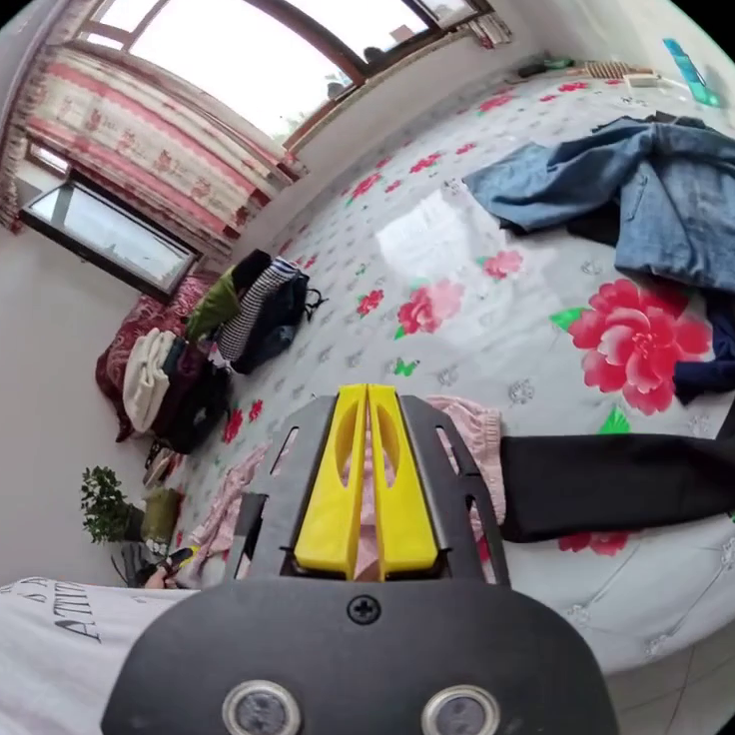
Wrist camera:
Q: Does pixel [237, 210] fall at a range of less than 110 centimeters from the camera?
(A) Yes
(B) No
A: B
Q: I want to know how far pixel [329, 238] is from the camera.
(A) 80.2 centimeters
(B) 133.9 centimeters
A: B
Q: How far is pixel [576, 520] from me, looking through this camera?
(A) 24.9 centimeters
(B) 50.2 centimeters
A: A
Q: please estimate depth for pixel [222, 451]
(A) 216.4 centimeters
(B) 100.7 centimeters
A: B
Q: Give me the range from the camera to pixel [318, 244].
(A) 233.6 centimeters
(B) 140.8 centimeters
A: B
Q: What distance separates pixel [514, 564] from the camera?
(A) 27.8 centimeters
(B) 114.9 centimeters
(C) 56.5 centimeters
(D) 13.7 centimeters
A: A
